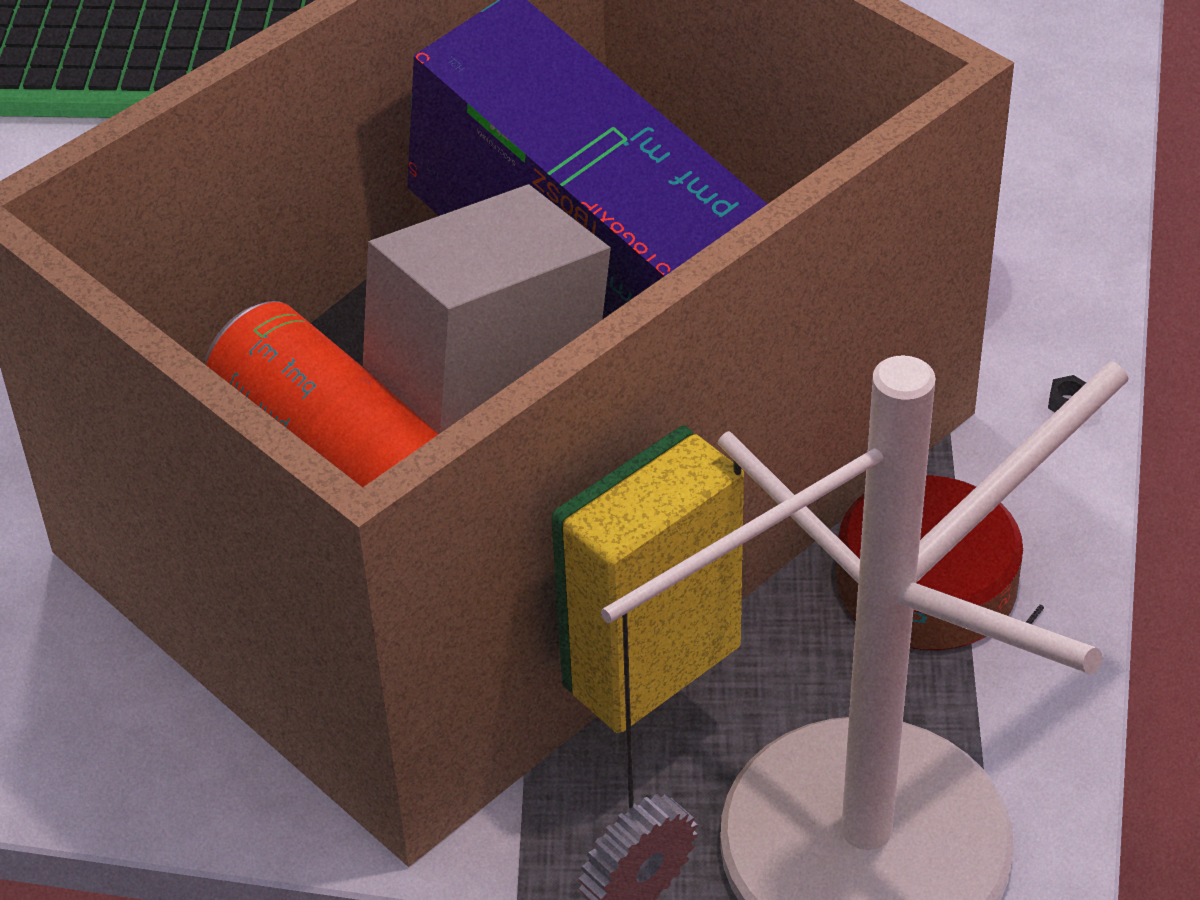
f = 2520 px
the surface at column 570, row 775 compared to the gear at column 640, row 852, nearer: The gear at column 640, row 852.
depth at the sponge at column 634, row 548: 98 centimeters.
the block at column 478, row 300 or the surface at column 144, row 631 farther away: The surface at column 144, row 631.
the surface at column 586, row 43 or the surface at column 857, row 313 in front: The surface at column 857, row 313.
